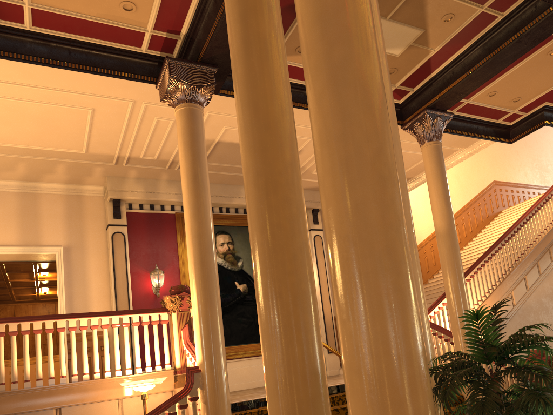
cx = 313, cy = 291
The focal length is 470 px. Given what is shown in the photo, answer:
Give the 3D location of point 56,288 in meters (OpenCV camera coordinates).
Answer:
(-6.87, -0.08, 12.54)

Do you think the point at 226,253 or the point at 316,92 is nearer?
the point at 316,92

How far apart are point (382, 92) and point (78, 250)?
30.8 feet

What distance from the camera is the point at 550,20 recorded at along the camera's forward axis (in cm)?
613

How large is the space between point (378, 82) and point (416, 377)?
1.25 metres

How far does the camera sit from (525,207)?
1542 centimetres

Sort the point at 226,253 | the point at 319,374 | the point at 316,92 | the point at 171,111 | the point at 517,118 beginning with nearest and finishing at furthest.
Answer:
the point at 316,92, the point at 319,374, the point at 171,111, the point at 517,118, the point at 226,253

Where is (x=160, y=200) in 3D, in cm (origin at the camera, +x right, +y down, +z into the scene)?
(-342, -200, 1037)

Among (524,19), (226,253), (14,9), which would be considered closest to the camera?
(14,9)

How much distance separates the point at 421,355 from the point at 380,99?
109cm

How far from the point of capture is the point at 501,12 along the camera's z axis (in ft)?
20.7

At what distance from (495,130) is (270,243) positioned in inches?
340

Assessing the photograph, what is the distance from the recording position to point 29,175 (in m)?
9.27

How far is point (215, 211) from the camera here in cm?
1126

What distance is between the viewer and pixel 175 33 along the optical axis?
5871 millimetres

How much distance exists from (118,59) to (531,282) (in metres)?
9.39

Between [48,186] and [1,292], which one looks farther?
[1,292]

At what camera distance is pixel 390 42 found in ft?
21.7

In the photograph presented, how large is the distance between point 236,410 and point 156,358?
1.35 m

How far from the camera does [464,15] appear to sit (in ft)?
20.5

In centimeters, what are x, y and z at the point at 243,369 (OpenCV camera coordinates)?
(-159, 181, 1078)

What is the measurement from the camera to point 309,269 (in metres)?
2.67

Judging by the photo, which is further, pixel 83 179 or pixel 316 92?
pixel 83 179
